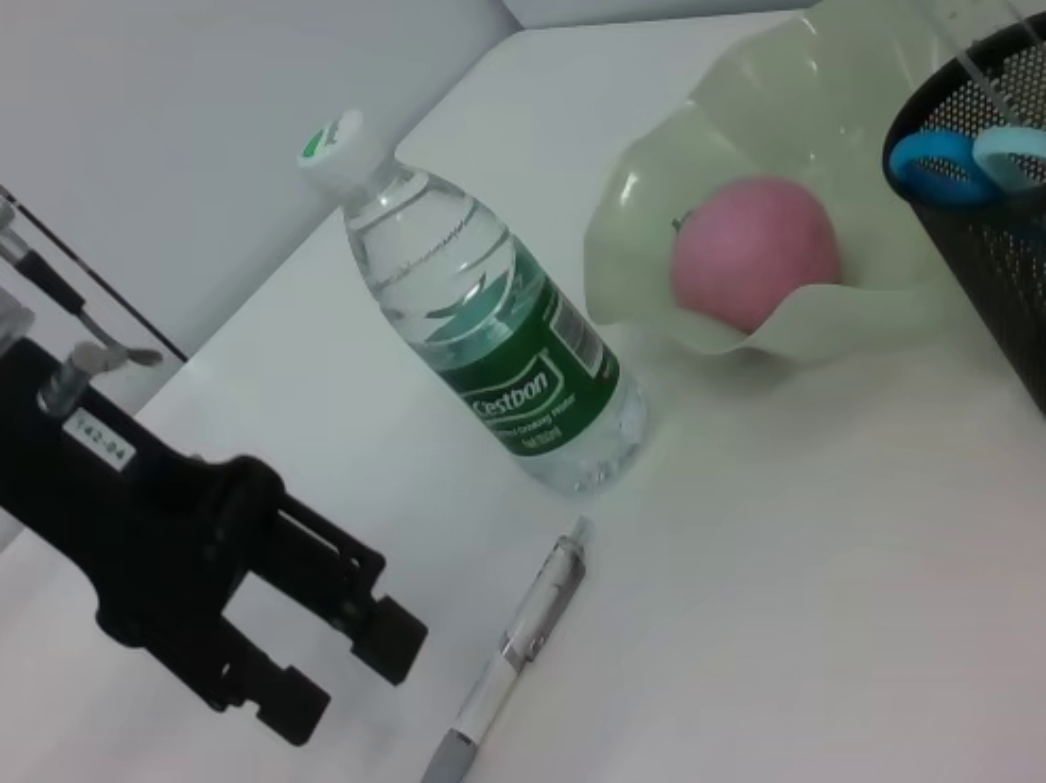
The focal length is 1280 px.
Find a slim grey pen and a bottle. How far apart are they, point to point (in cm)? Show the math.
Slim grey pen: at (556, 582), depth ≈ 48.1 cm
Bottle: at (452, 279), depth ≈ 47.4 cm
Difference in the image plane ≈ 12.0 cm
Depth difference = 48.1 - 47.4 = 0.7 cm
Total distance = √(difference in the image plane² + depth difference²) = √(12.0² + 0.7²) = 12.0 cm
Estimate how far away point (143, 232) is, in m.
0.926
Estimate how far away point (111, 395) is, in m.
0.931
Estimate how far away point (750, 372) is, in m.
0.512
